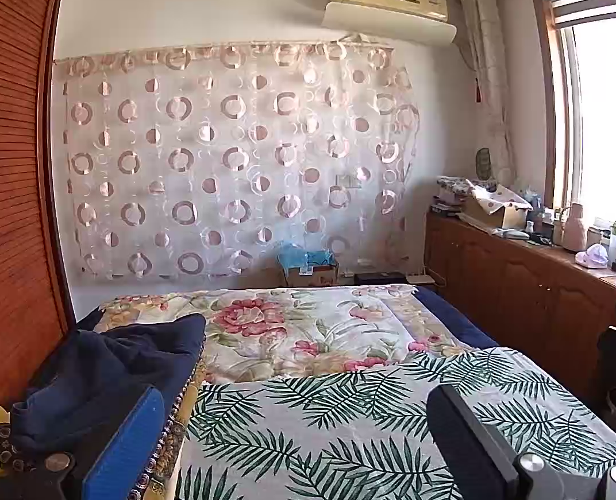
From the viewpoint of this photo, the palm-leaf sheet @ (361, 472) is 29.7 centimeters away.
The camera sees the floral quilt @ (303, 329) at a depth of 116.4 centimeters.
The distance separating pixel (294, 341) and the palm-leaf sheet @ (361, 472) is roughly 79.7 centimeters.
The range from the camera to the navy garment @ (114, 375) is 32.2 centimeters.
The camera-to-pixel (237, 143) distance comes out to 194.9 centimeters.
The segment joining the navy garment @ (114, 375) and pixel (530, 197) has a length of 208.5 centimeters.
